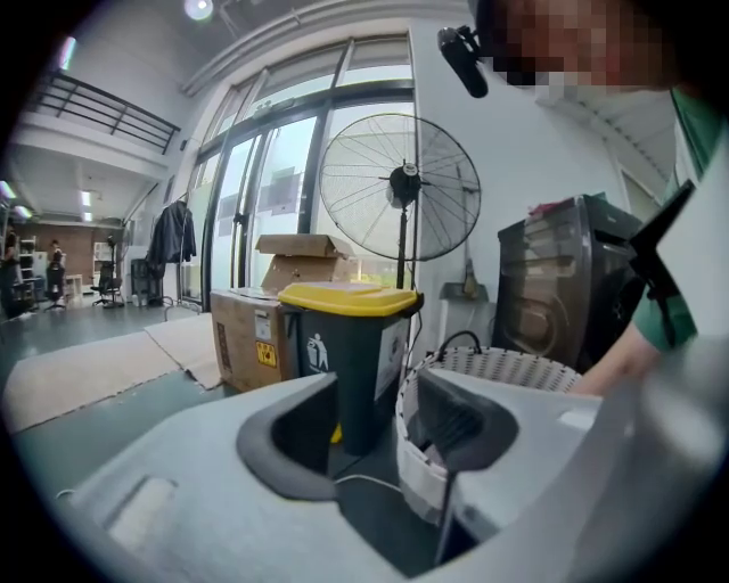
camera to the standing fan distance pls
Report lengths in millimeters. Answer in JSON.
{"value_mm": 710}
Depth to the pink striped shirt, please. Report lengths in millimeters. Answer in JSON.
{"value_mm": null}
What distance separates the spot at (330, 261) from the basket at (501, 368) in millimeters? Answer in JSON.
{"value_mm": 896}
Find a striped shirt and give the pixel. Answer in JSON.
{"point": null}
